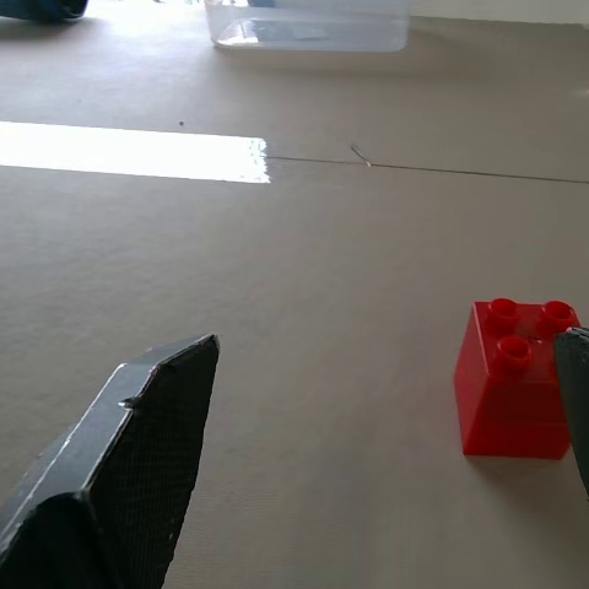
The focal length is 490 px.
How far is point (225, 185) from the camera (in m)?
0.247
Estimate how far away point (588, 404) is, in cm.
8.6
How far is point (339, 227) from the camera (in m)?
0.225
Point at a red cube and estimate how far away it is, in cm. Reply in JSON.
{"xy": [513, 381], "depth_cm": 12.4}
